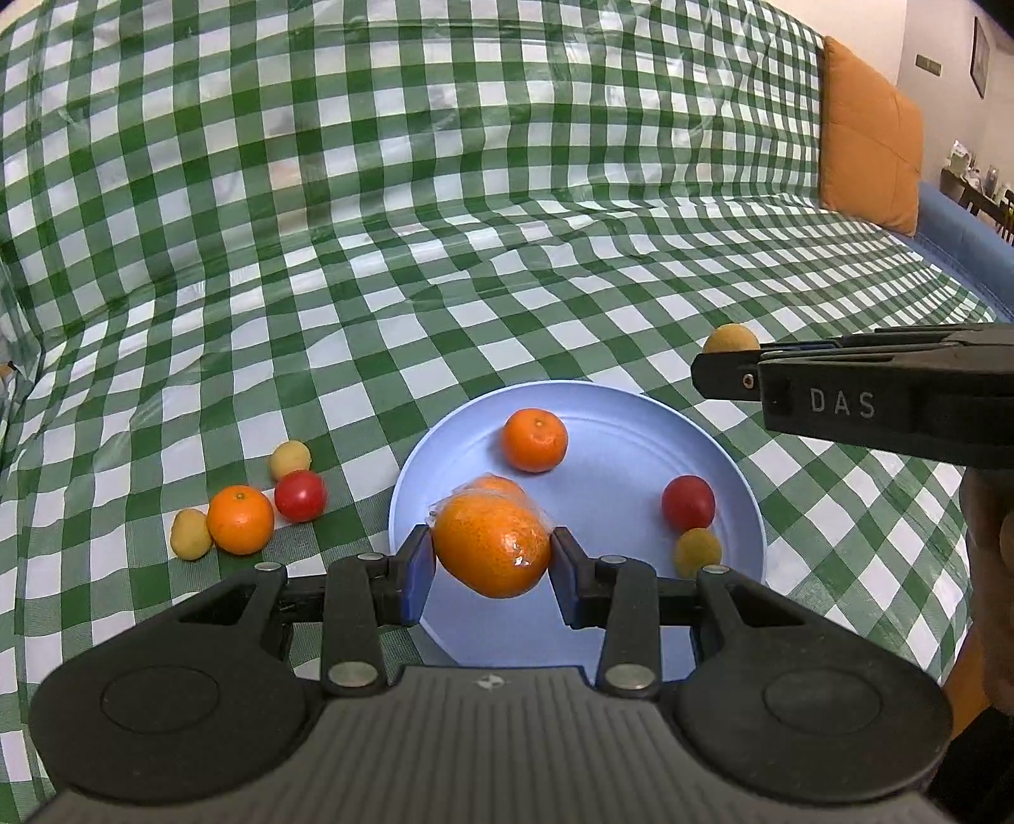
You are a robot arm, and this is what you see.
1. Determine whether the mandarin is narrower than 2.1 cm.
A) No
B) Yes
A) No
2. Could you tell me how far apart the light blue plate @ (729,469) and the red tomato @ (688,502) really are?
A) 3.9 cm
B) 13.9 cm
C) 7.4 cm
A) 3.9 cm
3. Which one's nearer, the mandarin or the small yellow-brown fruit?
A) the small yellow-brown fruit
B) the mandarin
A) the small yellow-brown fruit
